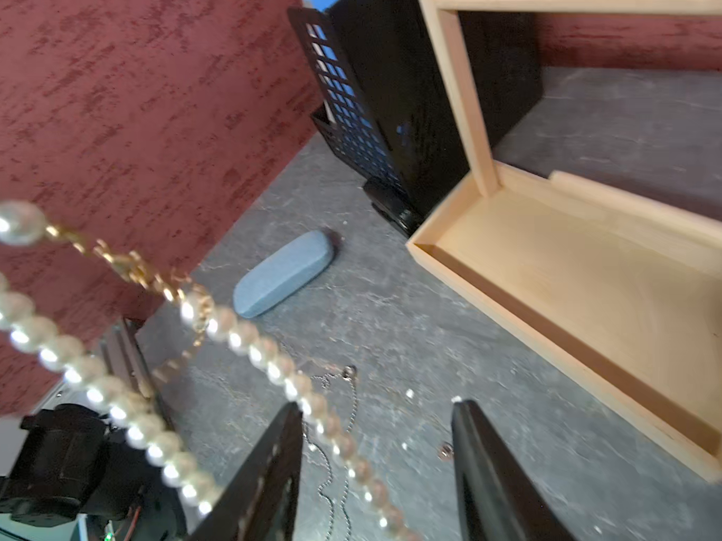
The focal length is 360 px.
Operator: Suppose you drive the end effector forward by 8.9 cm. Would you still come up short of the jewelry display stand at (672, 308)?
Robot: Yes
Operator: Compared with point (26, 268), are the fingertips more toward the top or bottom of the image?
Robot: Bottom
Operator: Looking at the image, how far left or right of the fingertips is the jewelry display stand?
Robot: 25.6 cm right
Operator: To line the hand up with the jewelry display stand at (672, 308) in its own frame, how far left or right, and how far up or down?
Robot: 25.6 cm right; 11.3 cm down
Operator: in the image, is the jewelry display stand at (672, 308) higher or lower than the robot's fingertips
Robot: Higher
